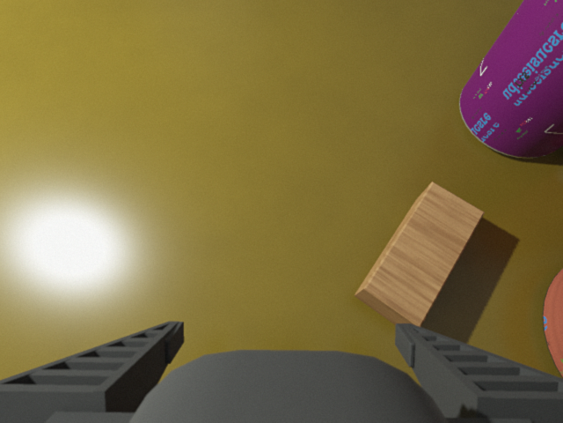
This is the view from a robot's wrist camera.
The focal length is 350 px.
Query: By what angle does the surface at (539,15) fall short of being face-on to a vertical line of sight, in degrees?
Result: 90
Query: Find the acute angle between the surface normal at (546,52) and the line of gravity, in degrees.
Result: 90
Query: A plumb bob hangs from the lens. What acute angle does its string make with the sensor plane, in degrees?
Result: 68
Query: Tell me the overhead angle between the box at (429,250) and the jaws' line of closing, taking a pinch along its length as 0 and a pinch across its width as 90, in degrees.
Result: 54
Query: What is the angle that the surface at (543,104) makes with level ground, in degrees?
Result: 90
